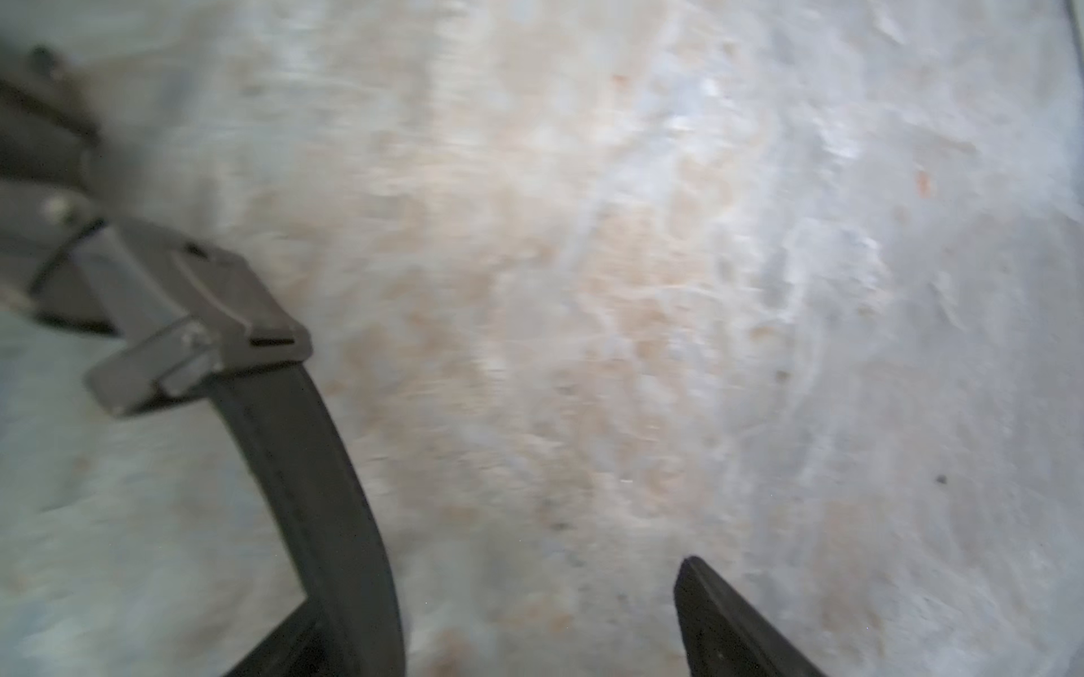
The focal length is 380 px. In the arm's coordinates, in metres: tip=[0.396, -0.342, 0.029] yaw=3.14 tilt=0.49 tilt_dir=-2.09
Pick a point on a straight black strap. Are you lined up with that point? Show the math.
Straight black strap: pixel (367, 624)
Spot straight below the gripper: (519, 541)
Gap right in the picture ≈ -0.034 m
Gap up in the picture ≈ 0.008 m (measured in the arm's xy plane; from this camera angle, the point appears below the landing spot)
Picture right, in the arm's axes = (cos(yaw), sin(yaw)) = (cos(3.14), sin(3.14)) = (-1.000, 0.002)
Picture up, in the arm's axes = (-sin(yaw), cos(yaw)) = (-0.002, -1.000)
Move = gap right × picture right + gap up × picture up = -0.034 × (-1.000, 0.002) + 0.008 × (-0.002, -1.000) = (0.034, -0.008) m
Target = tip + move = (0.396, -0.342) + (0.034, -0.008) = (0.430, -0.350) m
Distance to move = √(0.034² + (-0.008)²) = 0.035 m
Lined up (within 0.02 m)? 0.035 ≥ 0.02, so no
